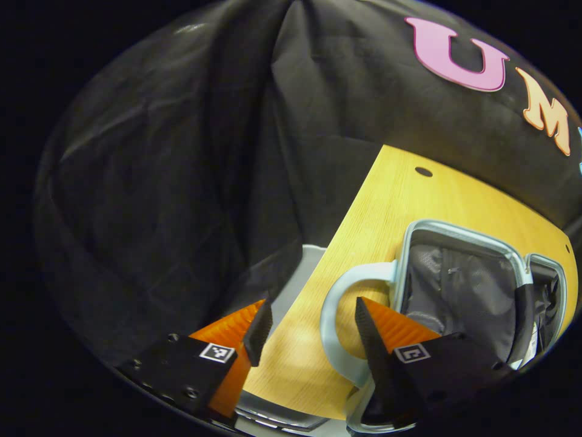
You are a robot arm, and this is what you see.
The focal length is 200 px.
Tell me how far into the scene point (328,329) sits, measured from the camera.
Approx. 13.1 cm.

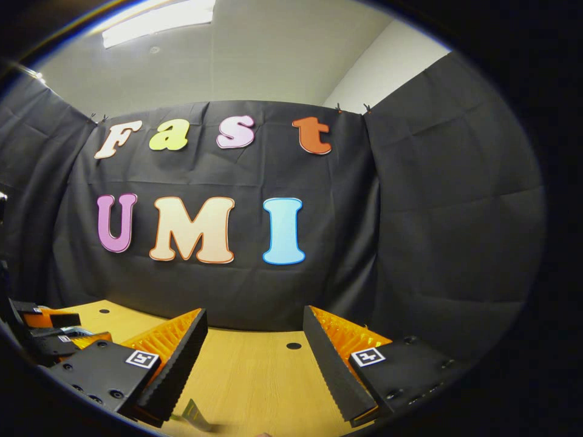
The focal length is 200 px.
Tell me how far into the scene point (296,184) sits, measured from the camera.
Approx. 86.4 cm.

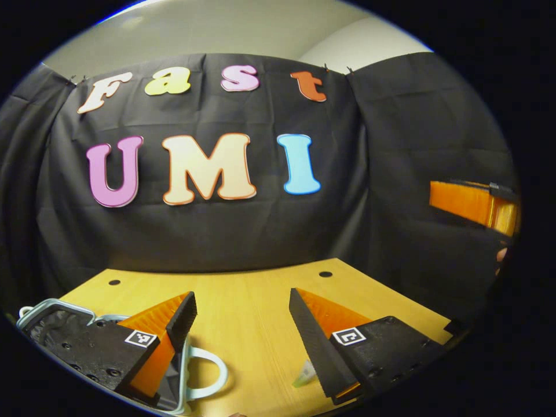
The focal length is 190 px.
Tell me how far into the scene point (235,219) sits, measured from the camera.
Approx. 66.2 cm.

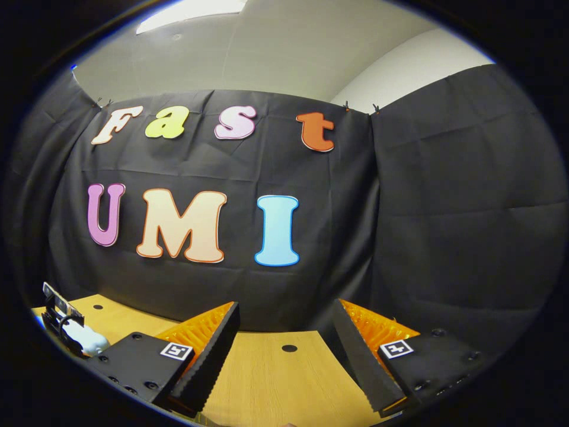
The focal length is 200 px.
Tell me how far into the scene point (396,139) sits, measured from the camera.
Approx. 77.0 cm.

